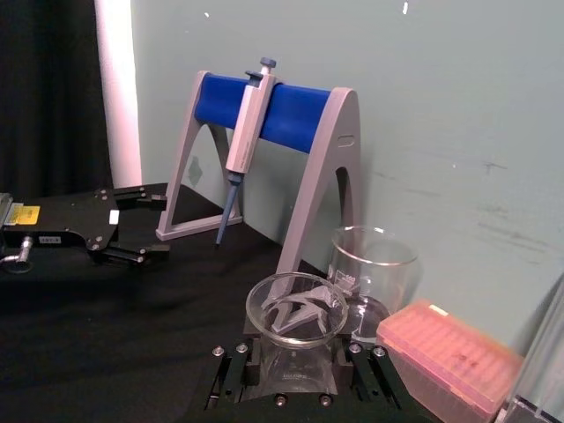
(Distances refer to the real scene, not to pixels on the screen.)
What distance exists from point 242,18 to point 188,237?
1.265 feet

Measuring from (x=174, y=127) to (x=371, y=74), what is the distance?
1.887ft

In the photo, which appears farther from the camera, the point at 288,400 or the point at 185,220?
the point at 185,220

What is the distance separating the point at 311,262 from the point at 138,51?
0.787 m

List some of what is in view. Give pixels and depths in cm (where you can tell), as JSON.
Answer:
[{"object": "flask", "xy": [295, 349], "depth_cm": 14.1}, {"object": "tip box", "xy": [450, 356], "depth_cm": 32.3}, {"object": "beaker", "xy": [370, 281]}]

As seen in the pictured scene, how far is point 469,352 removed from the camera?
330mm

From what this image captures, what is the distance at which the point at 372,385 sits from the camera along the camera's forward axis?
0.123 m

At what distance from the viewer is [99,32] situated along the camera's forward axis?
0.899 meters

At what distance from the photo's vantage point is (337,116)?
343 mm

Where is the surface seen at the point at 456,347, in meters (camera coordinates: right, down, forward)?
(0.172, 0.132, 0.334)

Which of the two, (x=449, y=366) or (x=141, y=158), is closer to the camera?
(x=449, y=366)

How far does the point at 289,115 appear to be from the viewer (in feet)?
1.310

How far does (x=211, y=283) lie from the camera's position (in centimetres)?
48.4

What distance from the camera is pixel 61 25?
33.29 inches

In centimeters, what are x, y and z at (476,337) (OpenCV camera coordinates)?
(19.9, 12.8, 34.8)

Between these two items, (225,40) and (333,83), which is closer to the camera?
(333,83)

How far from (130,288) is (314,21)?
17.18 inches

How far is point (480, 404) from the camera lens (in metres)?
0.286
